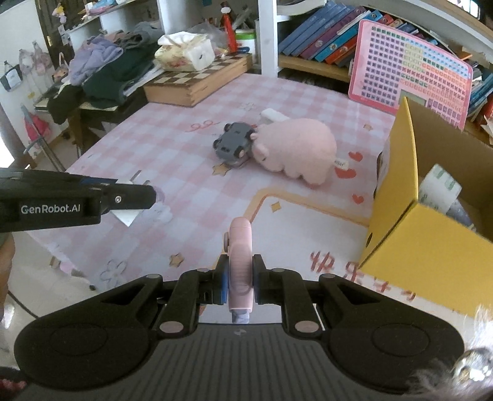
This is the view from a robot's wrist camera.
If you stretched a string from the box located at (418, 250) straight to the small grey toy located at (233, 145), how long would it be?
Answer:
~244 mm
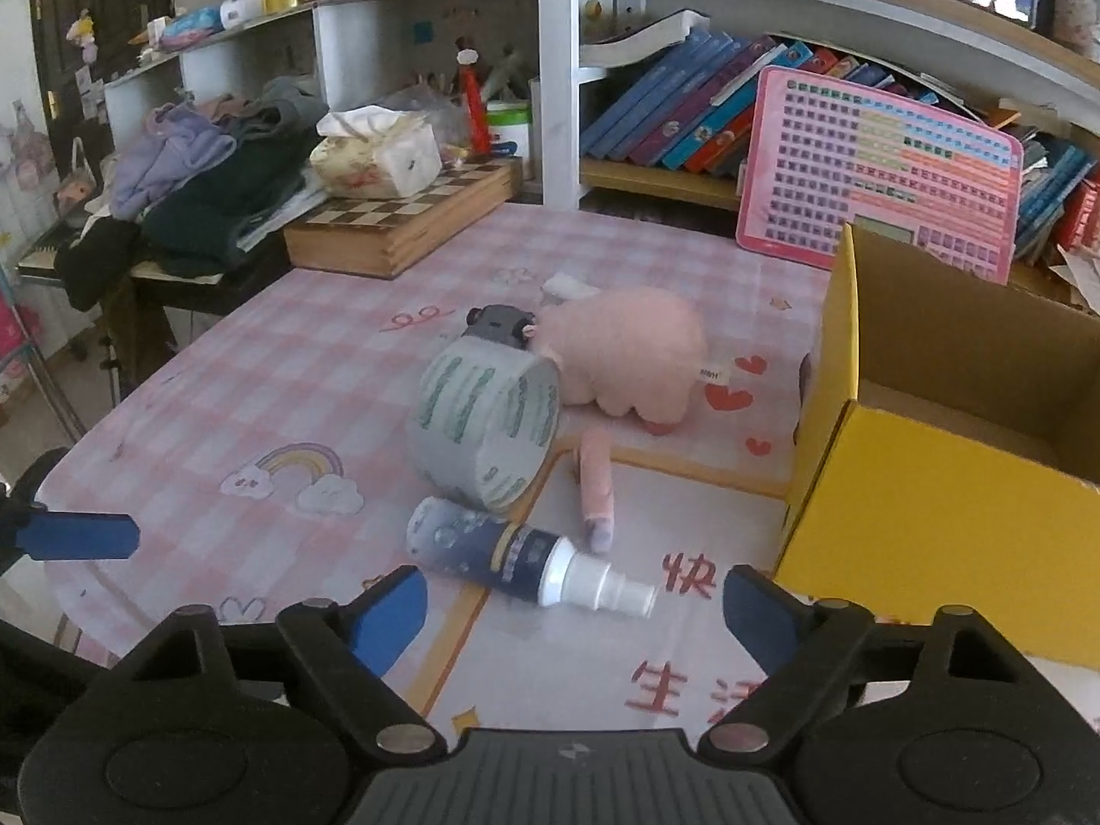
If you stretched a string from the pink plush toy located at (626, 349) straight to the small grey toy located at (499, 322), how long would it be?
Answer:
~89 mm
